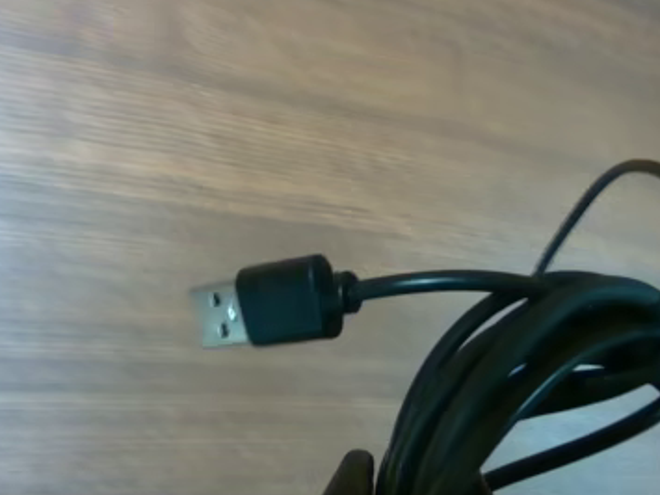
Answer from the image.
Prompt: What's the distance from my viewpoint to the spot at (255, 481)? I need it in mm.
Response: 261 mm

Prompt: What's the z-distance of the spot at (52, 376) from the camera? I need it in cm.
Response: 24.5 cm

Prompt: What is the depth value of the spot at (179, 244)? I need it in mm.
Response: 262 mm

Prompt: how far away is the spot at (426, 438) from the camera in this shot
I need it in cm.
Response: 8.4 cm

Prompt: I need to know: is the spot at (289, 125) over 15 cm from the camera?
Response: yes

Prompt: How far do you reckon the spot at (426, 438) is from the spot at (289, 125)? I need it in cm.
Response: 21.3 cm

